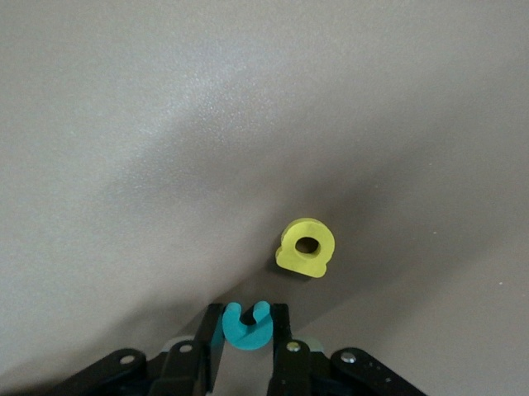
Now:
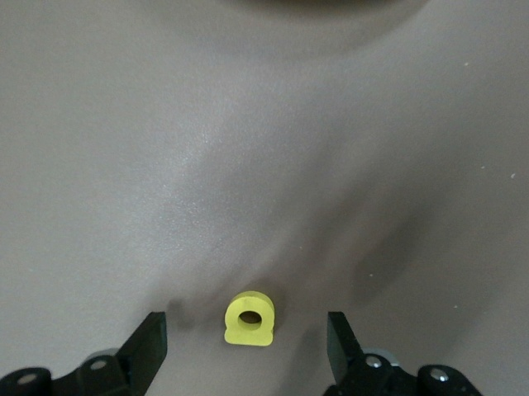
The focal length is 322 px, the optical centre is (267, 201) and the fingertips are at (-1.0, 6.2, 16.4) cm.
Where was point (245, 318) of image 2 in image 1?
[303, 245]
